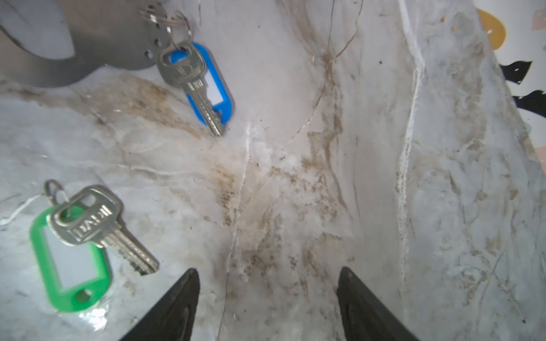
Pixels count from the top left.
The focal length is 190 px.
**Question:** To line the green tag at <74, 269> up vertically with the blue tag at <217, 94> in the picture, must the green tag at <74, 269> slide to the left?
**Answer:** no

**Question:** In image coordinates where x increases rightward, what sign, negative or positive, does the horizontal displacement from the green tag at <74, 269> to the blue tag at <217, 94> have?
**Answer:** positive

